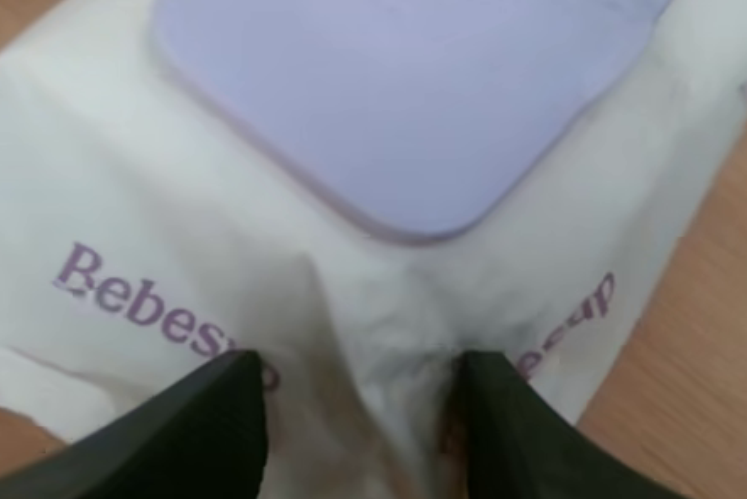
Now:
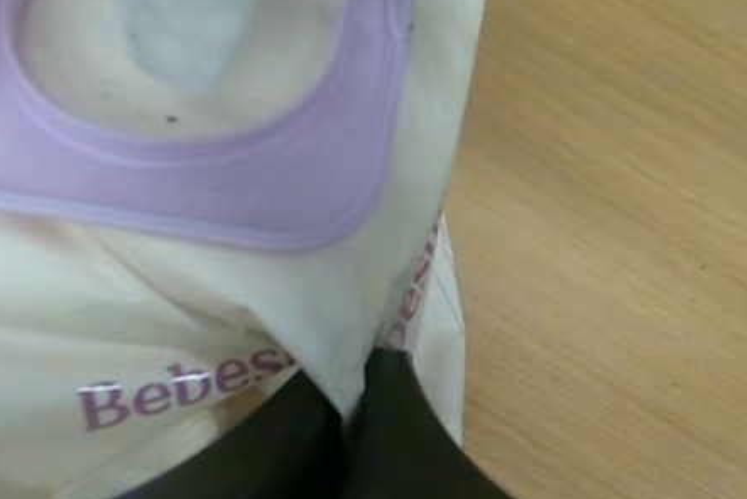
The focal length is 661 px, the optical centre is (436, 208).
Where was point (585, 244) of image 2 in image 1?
out of view
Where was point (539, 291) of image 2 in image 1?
[715, 345]
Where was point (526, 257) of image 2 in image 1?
[702, 310]
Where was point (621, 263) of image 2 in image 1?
out of view
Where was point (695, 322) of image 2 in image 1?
out of view
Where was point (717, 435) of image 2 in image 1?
out of view
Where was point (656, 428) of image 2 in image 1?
out of view
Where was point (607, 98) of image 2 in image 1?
out of view
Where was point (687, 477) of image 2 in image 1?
out of view
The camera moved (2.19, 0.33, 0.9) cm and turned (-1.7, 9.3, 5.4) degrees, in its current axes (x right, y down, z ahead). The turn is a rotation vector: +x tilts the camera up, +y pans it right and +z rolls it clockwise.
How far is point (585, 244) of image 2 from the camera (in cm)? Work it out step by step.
Match in image 1: out of view, so can't triangulate
Depth ≈ 20.4 cm
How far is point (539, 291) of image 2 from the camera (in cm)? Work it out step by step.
Match in image 1: (715, 345)
Lens distortion: small
With the camera's turn undone = (715, 345) rotated by (1.7, -9.3, -5.4) degrees = (605, 298)
Disparity in x = 605 - 539 = 66 px
Pixels from centre = 605 - 436 = 169 px
Depth = (focal length · move right - pixels from centre · move ahead) / disparity = (661 · 2.19 - 169 · 0.9) / 66 = (1447.59 - 152.1) / 66 = 1295.49 / 66 = 19.6 cm
